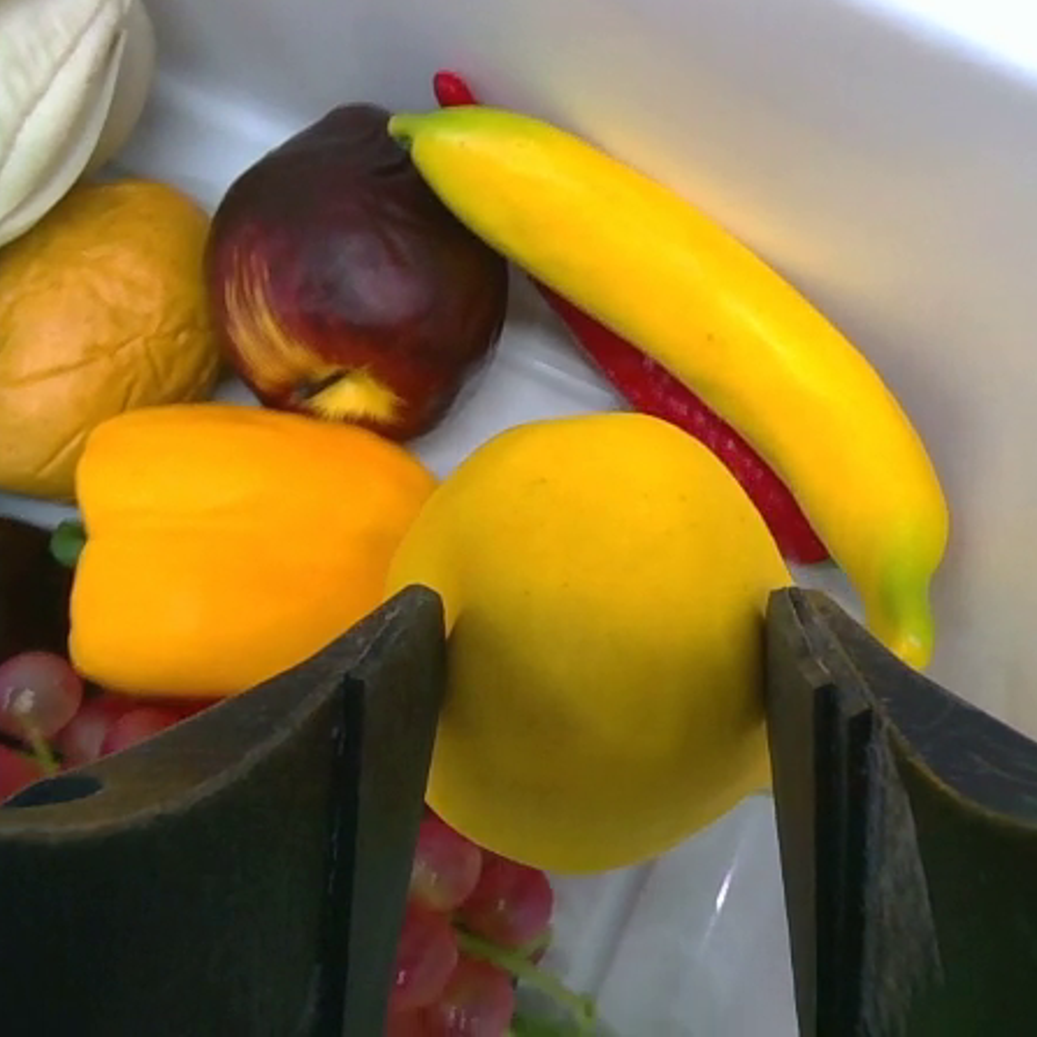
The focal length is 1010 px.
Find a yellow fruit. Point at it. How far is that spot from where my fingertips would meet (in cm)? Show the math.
Where the fingertips would meet: pixel (606, 607), depth ≈ 14.9 cm
Yellow fruit: pixel (590, 544), depth ≈ 14.1 cm
Forward = object depth - fingertip depth = 14.1 - 14.9 = -0.8 cm
Right of the fingertips ≈ -0.2 cm
Down from the fingertips ≈ -1.0 cm
Straight-line distance = √(forward² + right² + down²) = √((-0.8)² + (-0.2)² + (-1.0)²) = 1.3 cm
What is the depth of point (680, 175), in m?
0.23
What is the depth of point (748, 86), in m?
0.20
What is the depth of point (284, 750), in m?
0.08
